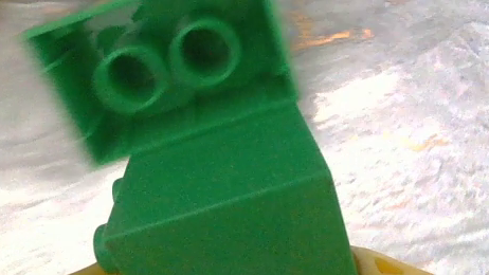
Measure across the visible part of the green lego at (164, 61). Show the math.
Real size ~ 4.8 cm
Opposite edges: (61, 97), (276, 24)
Size in the image = sqrt((276 - 61)**2 + (97 - 24)**2) = 227 px
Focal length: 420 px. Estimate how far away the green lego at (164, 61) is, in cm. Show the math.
Depth = focal length * real size / size in the image = 420 * 4.8 / 227 = 8.9 cm
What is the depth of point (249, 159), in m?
0.069
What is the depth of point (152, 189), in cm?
7.0
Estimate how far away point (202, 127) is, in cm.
8.4
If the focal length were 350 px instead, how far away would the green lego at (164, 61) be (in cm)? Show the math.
Depth = focal length * real size / size in the image = 350 * 4.8 / 227 = 7.4 cm
